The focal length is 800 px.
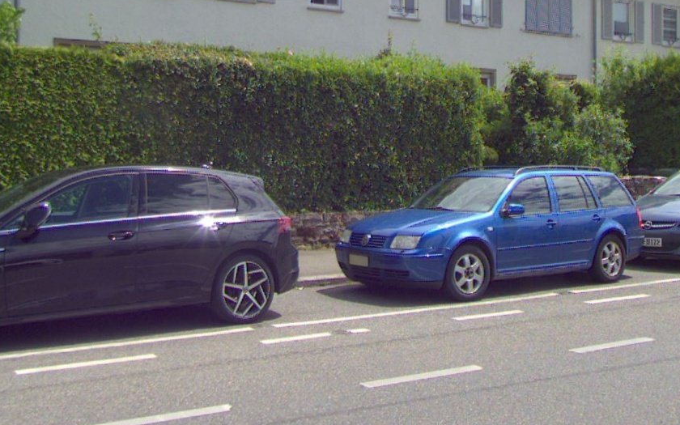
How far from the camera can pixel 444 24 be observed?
24890 millimetres

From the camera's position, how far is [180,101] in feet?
36.7

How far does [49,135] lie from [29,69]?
867 mm

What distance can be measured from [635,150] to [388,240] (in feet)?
41.2

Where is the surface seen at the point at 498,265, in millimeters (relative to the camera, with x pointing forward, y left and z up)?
(9316, -1805, -577)

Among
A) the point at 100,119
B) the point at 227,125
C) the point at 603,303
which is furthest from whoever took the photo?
the point at 227,125

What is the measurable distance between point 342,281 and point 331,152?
3358mm

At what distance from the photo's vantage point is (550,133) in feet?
59.2

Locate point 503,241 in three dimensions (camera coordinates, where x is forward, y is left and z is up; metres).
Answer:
(9.28, -1.87, -0.31)

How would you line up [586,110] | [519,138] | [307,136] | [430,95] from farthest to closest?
[519,138], [586,110], [430,95], [307,136]

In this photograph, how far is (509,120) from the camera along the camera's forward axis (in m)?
18.8

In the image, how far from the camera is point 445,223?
8.85m

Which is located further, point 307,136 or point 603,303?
point 307,136

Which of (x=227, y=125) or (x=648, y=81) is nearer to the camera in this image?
(x=227, y=125)

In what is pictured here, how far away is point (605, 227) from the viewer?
10770 mm

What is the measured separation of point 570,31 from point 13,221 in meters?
25.0

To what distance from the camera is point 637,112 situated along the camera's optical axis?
19.4 meters

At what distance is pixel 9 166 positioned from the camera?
9.92 metres

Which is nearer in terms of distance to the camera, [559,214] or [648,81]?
[559,214]

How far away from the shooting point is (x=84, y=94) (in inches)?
412

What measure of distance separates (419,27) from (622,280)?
15599 millimetres

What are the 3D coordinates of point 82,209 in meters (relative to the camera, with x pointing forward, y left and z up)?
(8.05, 2.64, 0.03)

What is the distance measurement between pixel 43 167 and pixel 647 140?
14.4 meters
